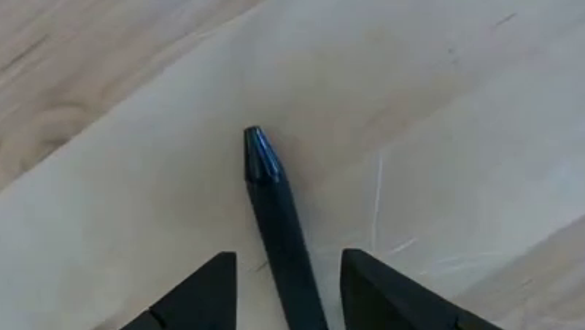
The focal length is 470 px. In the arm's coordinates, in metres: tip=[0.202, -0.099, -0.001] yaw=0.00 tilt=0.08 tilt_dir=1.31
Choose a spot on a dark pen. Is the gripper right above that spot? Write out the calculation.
Dark pen: pixel (289, 289)
Going straight down, the gripper lands at: (289, 261)
Error right in the picture ≈ 0.000 m
Error up in the picture ≈ -0.008 m
Picture right, in the arm's axes = (cos(yaw), sin(yaw)) = (cos(0.00), sin(0.00)) = (1.000, 0.000)
Picture up, in the arm's axes = (-sin(yaw), cos(yaw)) = (0.000, 1.000)
Move = error right × picture right + error up × picture up = 0.000 × (1.000, 0.000) + (-0.008) × (0.000, 1.000) = (0.000, -0.008) m
Target = tip + move = (0.202, -0.099) + (0.000, -0.008) = (0.202, -0.107) m
Distance to move = √(0.000² + (-0.008)²) = 0.008 m
Lined up (within 0.02 m)? 0.008 < 0.02, so yes
